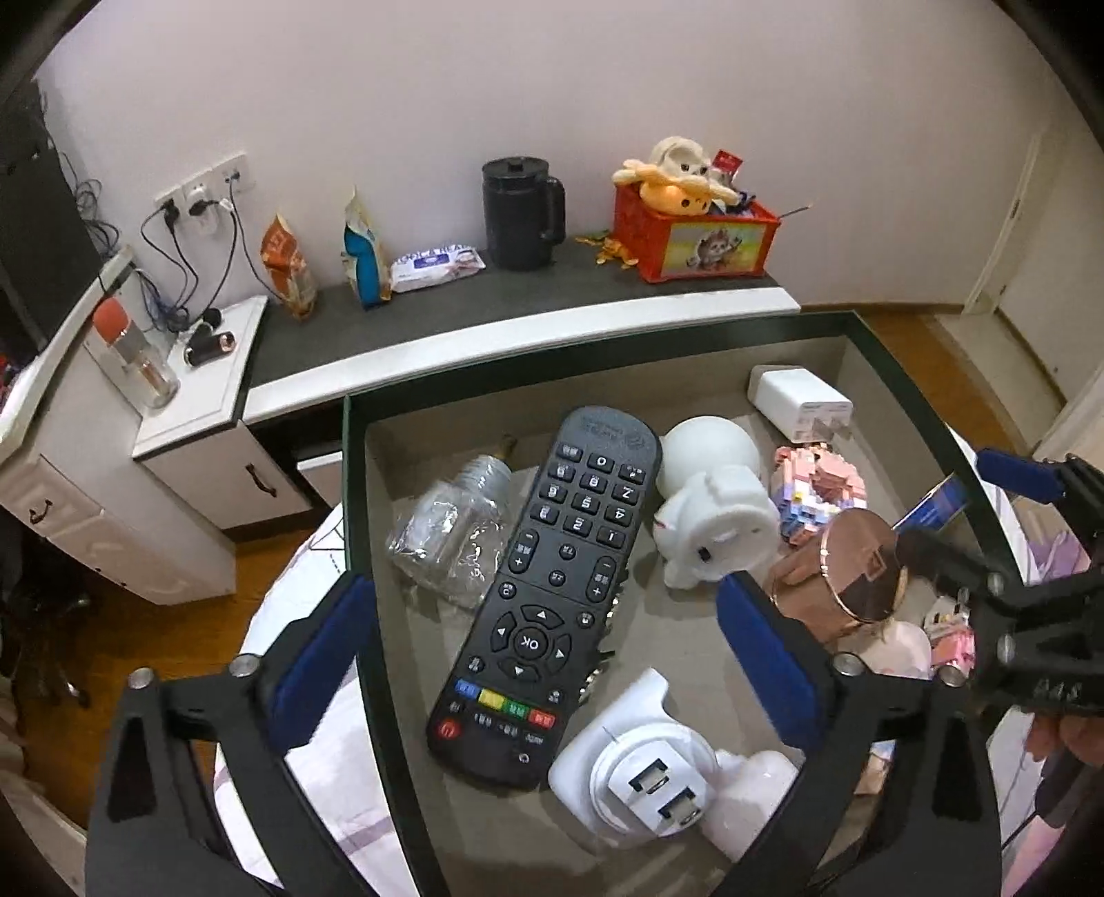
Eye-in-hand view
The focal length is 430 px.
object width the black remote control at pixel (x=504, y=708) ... 0.041 metres.
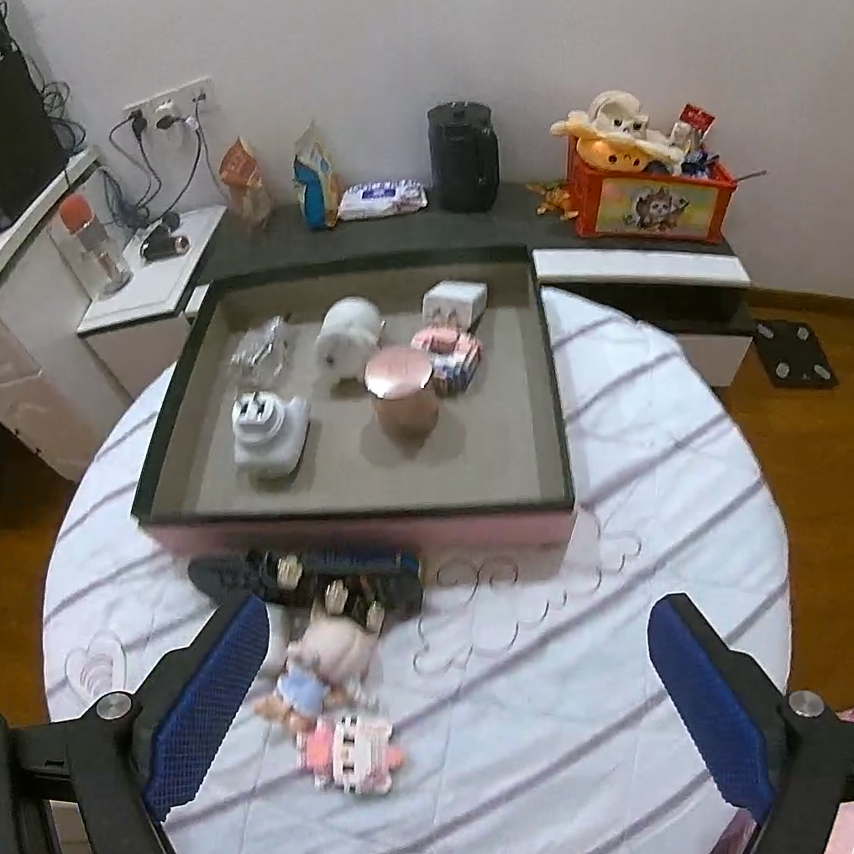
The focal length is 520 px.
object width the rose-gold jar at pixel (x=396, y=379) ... 0.039 metres.
